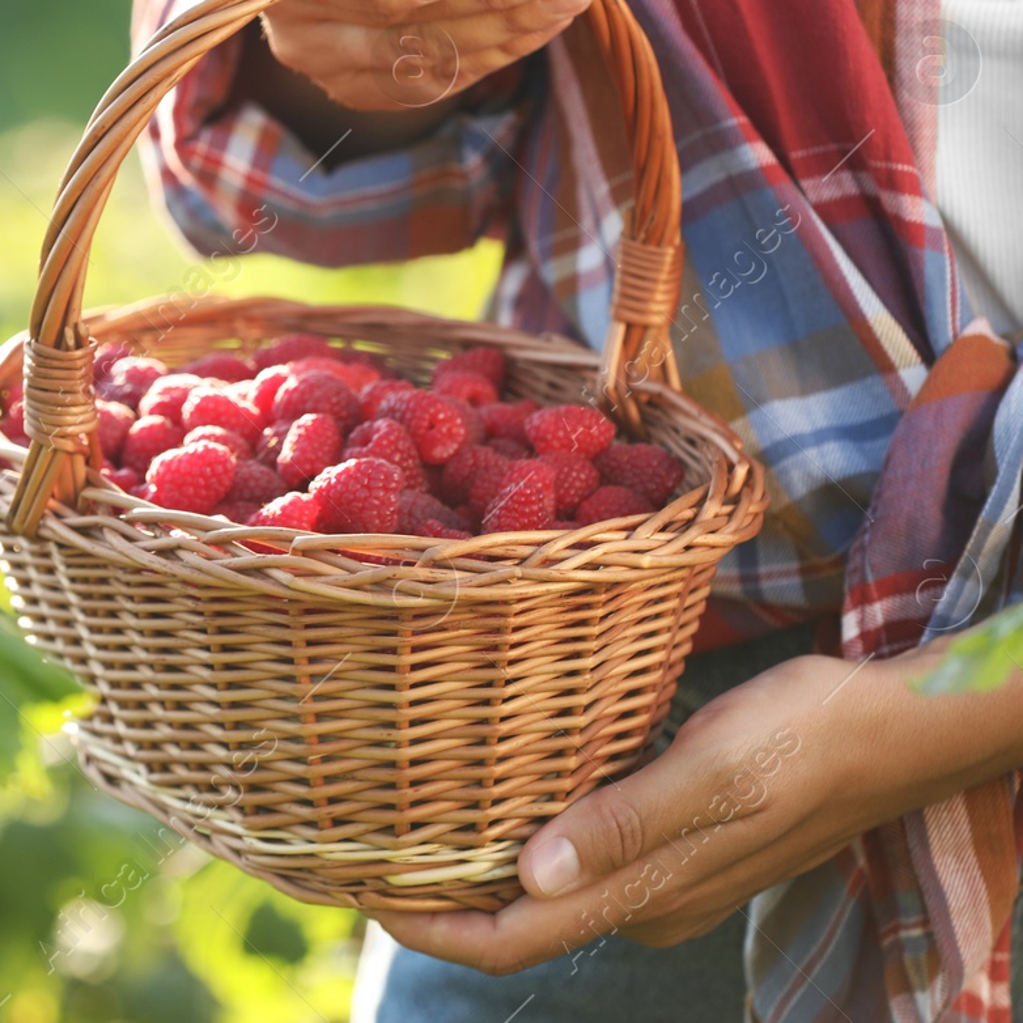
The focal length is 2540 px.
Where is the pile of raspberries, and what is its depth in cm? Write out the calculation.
Location: (359, 442)
Edges: (7, 411), (679, 479)
Span in pixels = sqrt((679 - 7)^2 + (479 - 411)^2) = 675 px
Actual span ≈ 19.8 cm
Depth = focal length * actual span / span in pixels = 2540 * 19.8 / 675 = 74.5 cm
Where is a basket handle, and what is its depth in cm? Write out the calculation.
Location: (223, 21)
Edges: (41, 272), (656, 77)
Span in pixels = sqrt((656 - 41)^2 + (272 - 77)^2) = 645 px
Actual span ≈ 17.4 cm
Depth = focal length * actual span / span in pixels = 2540 * 17.4 / 645 = 68.5 cm
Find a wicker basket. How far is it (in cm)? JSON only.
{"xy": [315, 631], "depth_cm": 66.7}
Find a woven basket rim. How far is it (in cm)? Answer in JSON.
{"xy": [323, 555], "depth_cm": 66.7}
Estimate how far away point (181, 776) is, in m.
0.72
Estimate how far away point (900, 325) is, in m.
0.76
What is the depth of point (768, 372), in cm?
77.2
